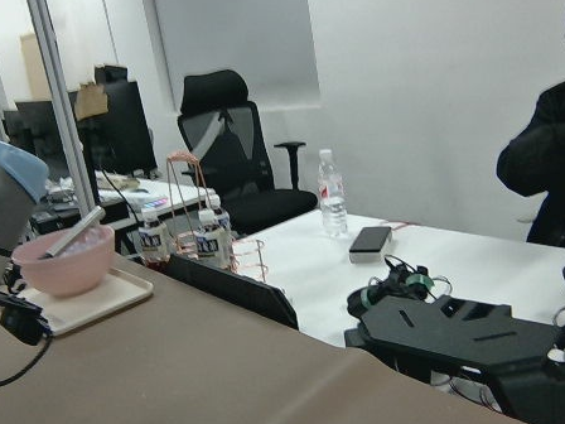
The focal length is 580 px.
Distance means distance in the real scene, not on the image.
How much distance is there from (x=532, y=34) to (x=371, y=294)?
1.870 meters

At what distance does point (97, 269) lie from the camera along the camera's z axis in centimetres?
112.4

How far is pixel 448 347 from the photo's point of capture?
0.710 meters

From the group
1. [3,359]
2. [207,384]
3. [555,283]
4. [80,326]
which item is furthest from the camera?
[555,283]

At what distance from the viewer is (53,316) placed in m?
1.047

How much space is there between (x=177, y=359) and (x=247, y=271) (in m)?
0.541

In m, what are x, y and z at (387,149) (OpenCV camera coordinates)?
(0.554, -0.329, 3.088)

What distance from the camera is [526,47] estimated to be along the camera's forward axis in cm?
240.8

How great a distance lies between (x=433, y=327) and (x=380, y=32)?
240.4 centimetres

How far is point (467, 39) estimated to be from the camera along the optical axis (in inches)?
101.74

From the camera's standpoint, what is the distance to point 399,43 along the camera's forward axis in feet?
9.342

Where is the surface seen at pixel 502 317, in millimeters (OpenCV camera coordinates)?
(284, 136, 759)

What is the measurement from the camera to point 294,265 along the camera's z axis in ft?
4.570

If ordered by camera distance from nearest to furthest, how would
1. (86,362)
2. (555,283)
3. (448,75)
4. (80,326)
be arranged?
1. (86,362)
2. (80,326)
3. (555,283)
4. (448,75)

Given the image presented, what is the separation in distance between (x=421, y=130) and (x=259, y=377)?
92.15 inches

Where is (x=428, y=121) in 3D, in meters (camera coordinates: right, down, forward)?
(0.707, -0.438, 2.853)

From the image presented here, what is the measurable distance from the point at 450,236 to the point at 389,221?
220 millimetres

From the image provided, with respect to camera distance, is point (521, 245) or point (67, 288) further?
point (521, 245)

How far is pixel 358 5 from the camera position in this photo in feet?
9.715

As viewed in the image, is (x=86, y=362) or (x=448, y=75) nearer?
(x=86, y=362)

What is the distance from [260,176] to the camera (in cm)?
338.7

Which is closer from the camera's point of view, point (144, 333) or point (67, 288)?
point (144, 333)

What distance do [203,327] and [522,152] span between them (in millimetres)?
787
